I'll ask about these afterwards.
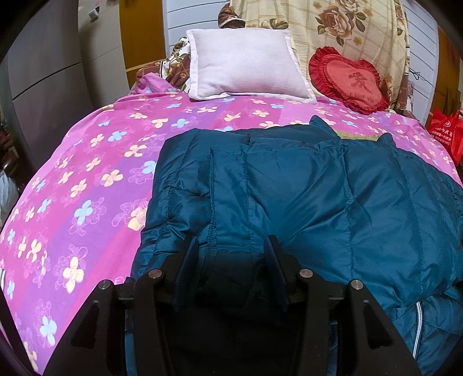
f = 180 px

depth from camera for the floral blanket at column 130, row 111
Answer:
It's roughly 15.1 inches from the lens.
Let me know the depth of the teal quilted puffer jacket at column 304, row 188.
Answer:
About 4.8 inches from the camera.
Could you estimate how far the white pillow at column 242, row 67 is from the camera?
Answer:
17.3 inches from the camera.
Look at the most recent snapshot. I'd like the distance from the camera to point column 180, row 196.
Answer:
The depth is 5.0 inches.
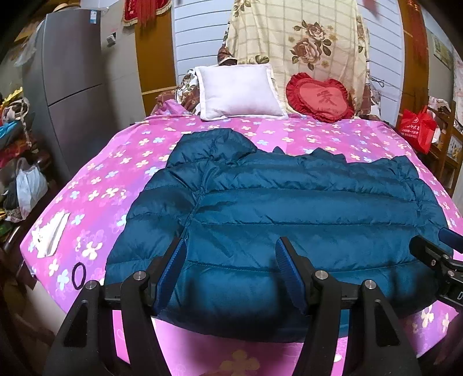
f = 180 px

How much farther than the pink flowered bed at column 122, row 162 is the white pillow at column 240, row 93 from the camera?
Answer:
9.9 inches.
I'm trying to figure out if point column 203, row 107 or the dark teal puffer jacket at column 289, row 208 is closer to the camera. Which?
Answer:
The dark teal puffer jacket at column 289, row 208 is nearer.
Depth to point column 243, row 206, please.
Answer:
Looks like 7.8 inches.
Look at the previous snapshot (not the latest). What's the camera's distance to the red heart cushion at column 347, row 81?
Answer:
The camera is 21.4 inches from the red heart cushion at column 347, row 81.
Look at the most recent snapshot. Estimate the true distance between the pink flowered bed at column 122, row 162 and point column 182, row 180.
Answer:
14.6 inches
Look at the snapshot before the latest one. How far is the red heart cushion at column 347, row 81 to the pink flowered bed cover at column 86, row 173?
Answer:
Close to 37.3 inches.
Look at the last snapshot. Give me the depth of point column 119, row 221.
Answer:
Around 11.5 inches.
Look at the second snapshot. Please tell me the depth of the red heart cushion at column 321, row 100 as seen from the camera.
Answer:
The camera is 33.1 inches from the red heart cushion at column 321, row 100.
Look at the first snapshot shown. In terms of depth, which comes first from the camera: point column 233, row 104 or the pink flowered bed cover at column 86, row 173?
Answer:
The pink flowered bed cover at column 86, row 173 is nearer.
